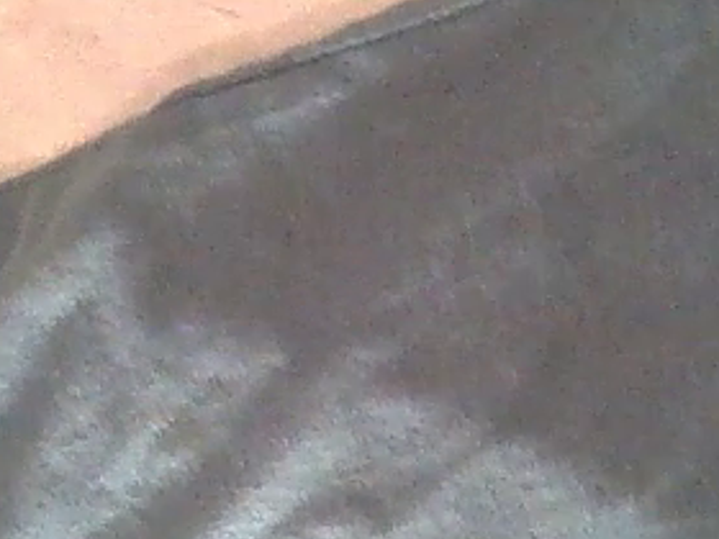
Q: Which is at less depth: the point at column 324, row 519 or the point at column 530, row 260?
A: the point at column 530, row 260
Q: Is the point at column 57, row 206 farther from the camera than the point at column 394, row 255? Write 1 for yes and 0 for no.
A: 1
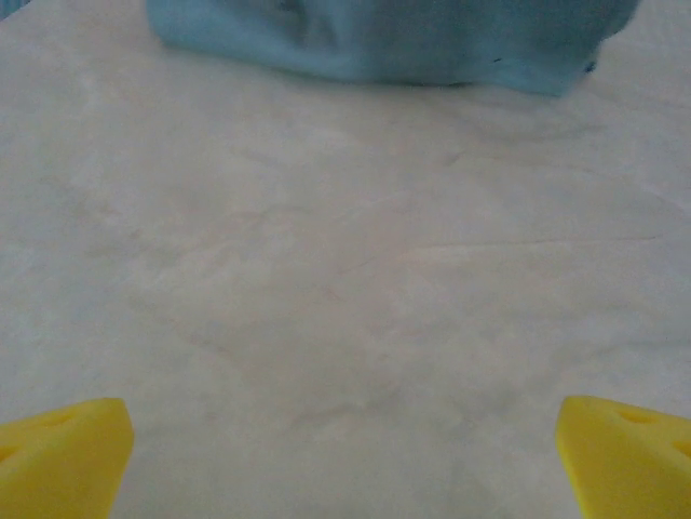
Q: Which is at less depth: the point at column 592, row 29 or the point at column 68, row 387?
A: the point at column 68, row 387
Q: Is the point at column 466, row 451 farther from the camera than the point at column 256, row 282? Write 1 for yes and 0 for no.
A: 0
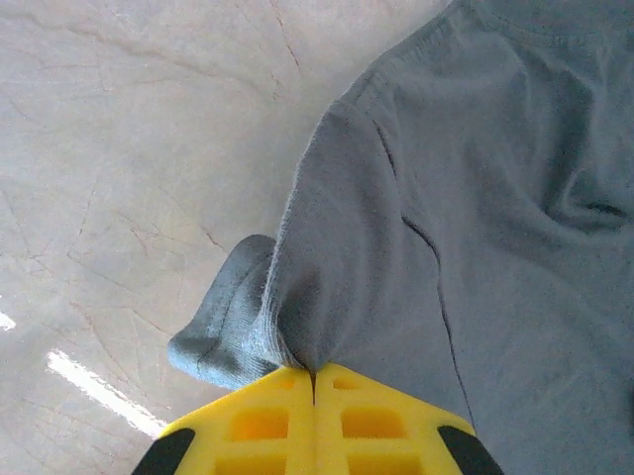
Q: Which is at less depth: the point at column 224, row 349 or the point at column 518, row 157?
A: the point at column 224, row 349
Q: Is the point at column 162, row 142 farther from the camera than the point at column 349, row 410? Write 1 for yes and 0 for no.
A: 1
